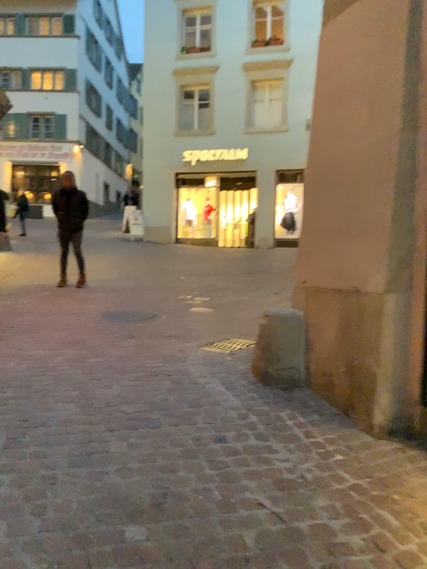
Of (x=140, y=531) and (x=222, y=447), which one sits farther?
(x=222, y=447)

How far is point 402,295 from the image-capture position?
2625 millimetres

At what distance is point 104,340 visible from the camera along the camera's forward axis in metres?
4.19

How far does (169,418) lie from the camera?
2.69 meters

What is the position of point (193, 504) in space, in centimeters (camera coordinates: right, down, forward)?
(-8, 92, 192)

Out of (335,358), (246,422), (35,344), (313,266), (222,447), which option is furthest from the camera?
(35,344)

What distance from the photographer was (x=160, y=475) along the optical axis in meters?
2.11

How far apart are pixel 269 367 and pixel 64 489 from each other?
5.49 ft

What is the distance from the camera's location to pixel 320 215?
321 centimetres

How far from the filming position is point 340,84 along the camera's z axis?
3.11 m

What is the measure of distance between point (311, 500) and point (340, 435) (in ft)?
2.12

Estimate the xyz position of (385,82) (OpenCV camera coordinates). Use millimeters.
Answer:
(1001, -1141, 2742)

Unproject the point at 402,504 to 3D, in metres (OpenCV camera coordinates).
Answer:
(0.82, 0.97, 2.03)

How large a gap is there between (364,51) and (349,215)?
1.01 metres

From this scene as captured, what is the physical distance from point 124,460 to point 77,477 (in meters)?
0.24

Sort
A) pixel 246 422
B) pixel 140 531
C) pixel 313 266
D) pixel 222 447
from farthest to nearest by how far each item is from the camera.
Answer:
pixel 313 266, pixel 246 422, pixel 222 447, pixel 140 531

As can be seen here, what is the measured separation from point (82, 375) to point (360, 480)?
1.92 m

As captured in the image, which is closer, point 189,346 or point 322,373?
point 322,373

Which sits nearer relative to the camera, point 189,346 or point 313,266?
point 313,266

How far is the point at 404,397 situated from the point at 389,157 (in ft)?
4.47

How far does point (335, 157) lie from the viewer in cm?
310

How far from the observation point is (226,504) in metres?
1.94

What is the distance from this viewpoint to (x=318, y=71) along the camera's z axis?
10.9ft
